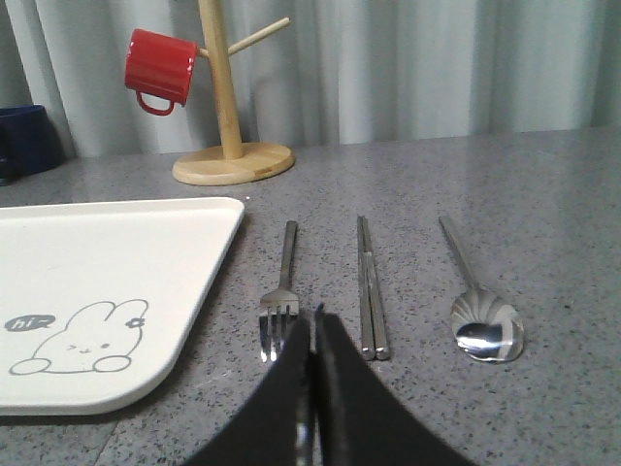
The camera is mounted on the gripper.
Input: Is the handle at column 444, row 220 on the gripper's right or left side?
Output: Right.
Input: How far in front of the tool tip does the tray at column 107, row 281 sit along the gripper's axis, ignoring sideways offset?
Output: 21.2 cm.
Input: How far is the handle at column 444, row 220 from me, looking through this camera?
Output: 40.1 cm.
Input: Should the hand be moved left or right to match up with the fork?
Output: Left.
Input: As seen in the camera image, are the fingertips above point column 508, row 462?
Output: Yes.
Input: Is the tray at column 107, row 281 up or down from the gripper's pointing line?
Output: Down.
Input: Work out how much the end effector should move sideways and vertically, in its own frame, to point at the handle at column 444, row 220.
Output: Right: 11.0 cm, down: 6.9 cm.
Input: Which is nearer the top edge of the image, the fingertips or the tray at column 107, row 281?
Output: The tray at column 107, row 281.
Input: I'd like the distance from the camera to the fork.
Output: 28.3 cm.
